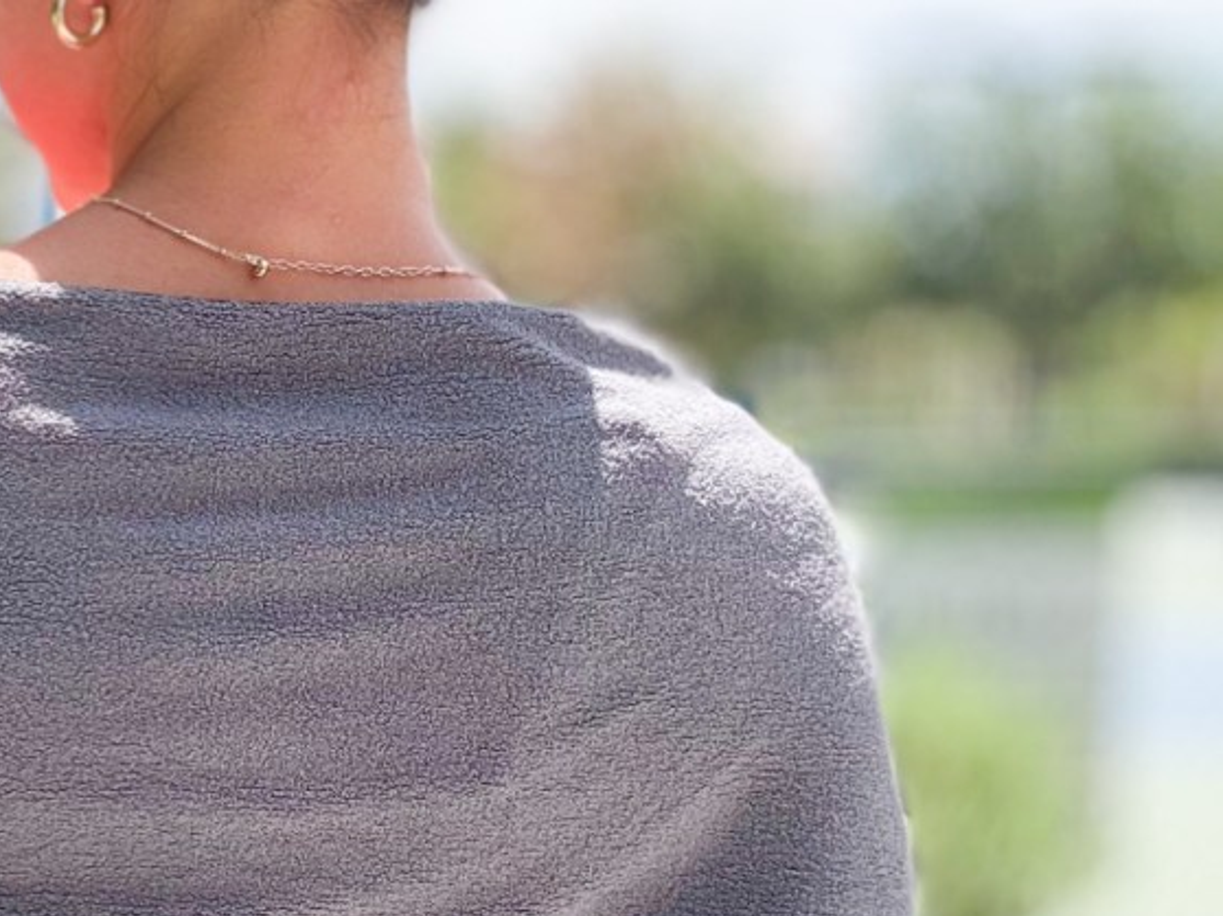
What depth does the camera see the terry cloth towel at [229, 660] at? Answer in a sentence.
I'd say 1.22 meters.

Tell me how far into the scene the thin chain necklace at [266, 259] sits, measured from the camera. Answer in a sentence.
It's 1.28 meters away.

